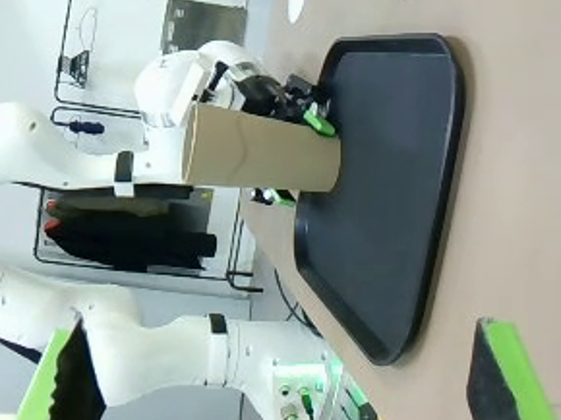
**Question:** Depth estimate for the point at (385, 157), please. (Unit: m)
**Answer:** 0.604 meters

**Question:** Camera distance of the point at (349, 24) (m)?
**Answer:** 0.743 meters

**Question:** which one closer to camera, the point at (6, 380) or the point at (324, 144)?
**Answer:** the point at (324, 144)

